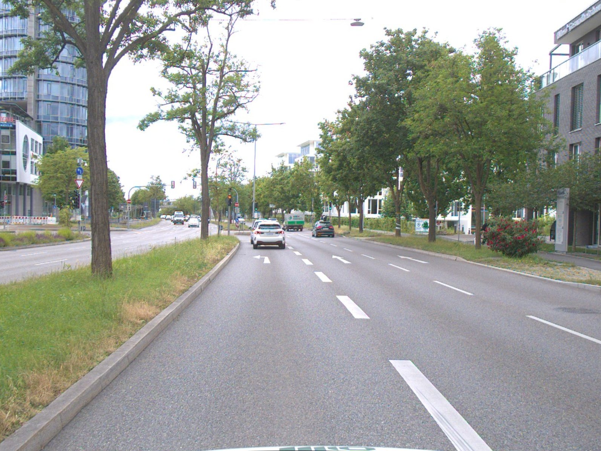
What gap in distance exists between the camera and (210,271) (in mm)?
17230

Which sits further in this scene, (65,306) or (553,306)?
(553,306)

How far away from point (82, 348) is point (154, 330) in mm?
1493

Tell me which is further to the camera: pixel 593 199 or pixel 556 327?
pixel 593 199

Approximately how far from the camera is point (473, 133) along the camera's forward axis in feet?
89.2

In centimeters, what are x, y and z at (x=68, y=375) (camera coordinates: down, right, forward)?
(128, -208, 543)

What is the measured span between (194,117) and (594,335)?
91.4 feet

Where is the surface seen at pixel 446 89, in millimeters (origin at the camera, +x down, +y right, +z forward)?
(-5325, 5977, 24932)

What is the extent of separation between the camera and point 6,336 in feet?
22.6

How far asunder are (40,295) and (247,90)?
895 inches

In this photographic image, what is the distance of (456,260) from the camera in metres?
24.2

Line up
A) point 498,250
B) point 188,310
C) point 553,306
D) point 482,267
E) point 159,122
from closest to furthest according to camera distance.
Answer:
point 188,310
point 553,306
point 482,267
point 498,250
point 159,122

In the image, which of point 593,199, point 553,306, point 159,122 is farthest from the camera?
point 159,122

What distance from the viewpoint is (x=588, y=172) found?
102 feet

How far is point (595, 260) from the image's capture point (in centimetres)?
2460

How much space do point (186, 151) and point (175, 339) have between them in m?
26.9

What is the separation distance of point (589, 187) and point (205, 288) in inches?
892

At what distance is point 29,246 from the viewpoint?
3552cm

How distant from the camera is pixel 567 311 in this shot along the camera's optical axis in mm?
10979

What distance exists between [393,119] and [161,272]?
24.6m

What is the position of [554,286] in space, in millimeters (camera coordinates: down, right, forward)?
(1444, 6283, 15079)

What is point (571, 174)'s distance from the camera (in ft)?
96.9
